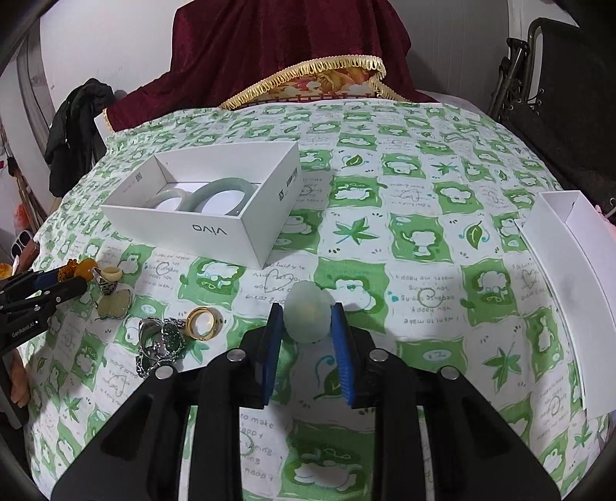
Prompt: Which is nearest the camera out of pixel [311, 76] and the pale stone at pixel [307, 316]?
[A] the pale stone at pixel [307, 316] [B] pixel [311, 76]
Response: A

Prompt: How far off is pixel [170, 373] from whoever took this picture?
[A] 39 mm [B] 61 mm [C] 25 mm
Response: B

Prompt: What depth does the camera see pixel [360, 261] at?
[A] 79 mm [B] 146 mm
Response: B

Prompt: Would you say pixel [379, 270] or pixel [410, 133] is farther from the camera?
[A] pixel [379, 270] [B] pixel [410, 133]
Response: B

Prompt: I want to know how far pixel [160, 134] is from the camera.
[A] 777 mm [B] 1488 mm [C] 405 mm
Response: C

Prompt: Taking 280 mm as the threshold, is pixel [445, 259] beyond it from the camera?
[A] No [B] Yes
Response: A

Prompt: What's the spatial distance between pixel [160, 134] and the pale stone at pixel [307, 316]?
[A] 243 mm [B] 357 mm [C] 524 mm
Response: C

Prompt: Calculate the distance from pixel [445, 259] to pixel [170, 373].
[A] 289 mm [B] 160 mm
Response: B

